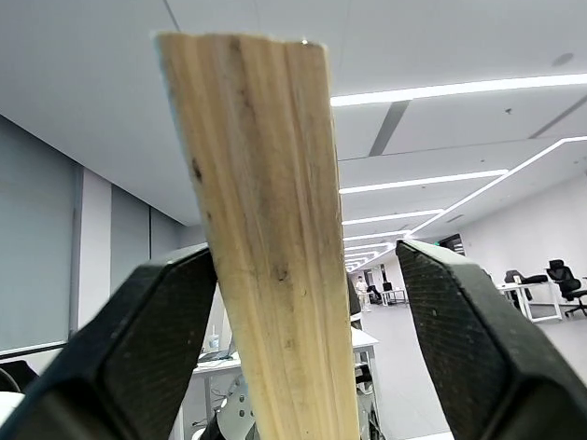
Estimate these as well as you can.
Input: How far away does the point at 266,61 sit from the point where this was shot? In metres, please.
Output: About 0.070 metres from the camera.
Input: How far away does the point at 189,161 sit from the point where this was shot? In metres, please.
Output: About 0.079 metres from the camera.
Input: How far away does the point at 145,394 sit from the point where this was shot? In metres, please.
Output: About 0.059 metres from the camera.
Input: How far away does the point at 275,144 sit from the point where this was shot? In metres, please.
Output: About 0.075 metres from the camera.
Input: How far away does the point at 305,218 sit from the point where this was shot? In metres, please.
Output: About 0.079 metres from the camera.
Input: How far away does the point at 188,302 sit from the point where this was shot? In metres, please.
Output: About 0.080 metres from the camera.
